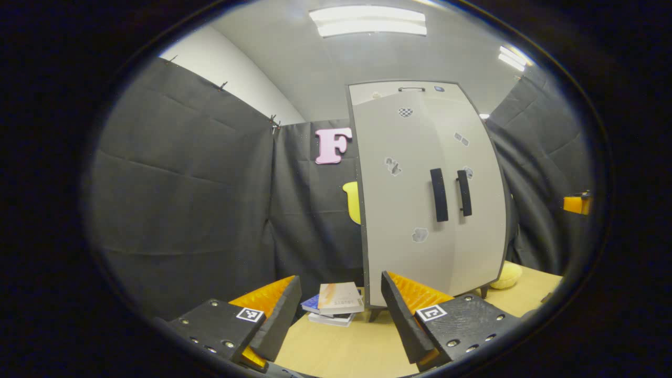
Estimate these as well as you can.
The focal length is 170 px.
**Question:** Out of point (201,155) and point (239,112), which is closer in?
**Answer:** Point (201,155) is in front.

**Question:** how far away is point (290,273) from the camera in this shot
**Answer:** It's 94.3 centimetres away.

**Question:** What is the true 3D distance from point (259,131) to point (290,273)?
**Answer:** Just about 107.7 centimetres.

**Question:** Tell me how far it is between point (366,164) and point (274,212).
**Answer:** My estimate is 71.0 centimetres.

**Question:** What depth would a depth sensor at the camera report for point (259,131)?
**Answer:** About 97.0 centimetres.

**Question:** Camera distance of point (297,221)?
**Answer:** Looks like 98.9 centimetres.

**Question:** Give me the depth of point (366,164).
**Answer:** I'd say 55.0 centimetres.

